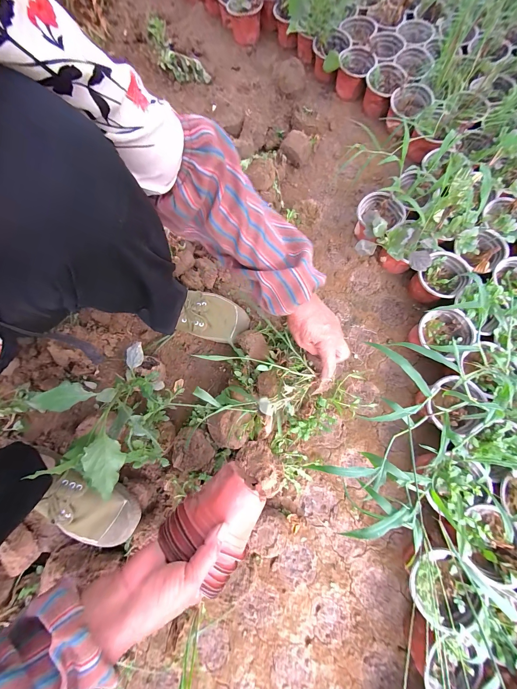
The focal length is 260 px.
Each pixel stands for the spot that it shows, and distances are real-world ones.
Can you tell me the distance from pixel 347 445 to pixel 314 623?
290mm

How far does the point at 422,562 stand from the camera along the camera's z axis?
0.385 m

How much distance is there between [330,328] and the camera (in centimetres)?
36.6

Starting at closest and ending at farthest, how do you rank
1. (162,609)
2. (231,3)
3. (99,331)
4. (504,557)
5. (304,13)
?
(162,609) → (504,557) → (99,331) → (304,13) → (231,3)

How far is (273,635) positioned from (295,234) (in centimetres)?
63.4

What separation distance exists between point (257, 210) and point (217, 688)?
724mm

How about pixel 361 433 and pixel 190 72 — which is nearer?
pixel 361 433

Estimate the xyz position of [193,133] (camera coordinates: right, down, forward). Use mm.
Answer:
(-63, -204, 249)

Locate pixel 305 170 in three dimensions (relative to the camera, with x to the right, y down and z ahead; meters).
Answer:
(0.120, -0.448, 0.665)

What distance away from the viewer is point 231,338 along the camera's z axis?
0.517m

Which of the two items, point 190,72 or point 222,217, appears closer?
point 222,217

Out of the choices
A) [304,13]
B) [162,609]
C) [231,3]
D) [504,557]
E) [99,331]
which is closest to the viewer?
[162,609]

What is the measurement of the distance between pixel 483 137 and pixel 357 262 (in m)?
0.386

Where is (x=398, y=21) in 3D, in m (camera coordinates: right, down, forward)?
(0.364, -0.839, 0.670)

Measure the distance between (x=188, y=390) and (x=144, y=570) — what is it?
0.304m

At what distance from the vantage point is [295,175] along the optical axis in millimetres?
667

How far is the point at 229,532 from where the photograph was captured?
0.982 feet

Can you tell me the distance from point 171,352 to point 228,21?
1.018m

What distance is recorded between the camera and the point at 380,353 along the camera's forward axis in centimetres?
53.8

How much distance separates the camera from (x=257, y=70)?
0.762 meters

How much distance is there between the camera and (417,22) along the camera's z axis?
66.4 cm

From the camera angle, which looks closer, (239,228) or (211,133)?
(211,133)

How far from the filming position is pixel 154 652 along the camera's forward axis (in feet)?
1.393
